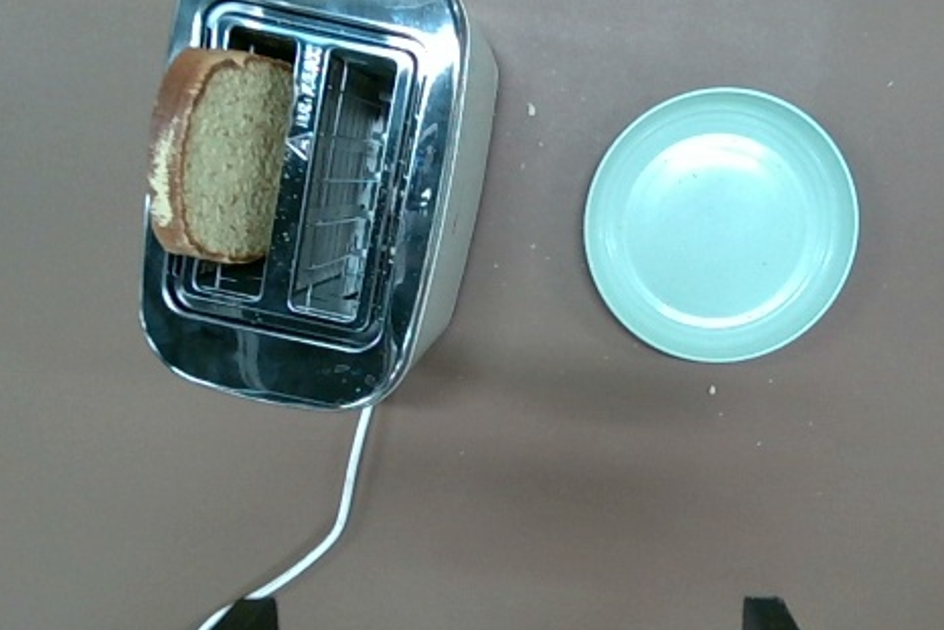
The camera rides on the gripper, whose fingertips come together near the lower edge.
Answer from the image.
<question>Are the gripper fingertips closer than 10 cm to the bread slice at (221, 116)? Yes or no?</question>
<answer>no</answer>
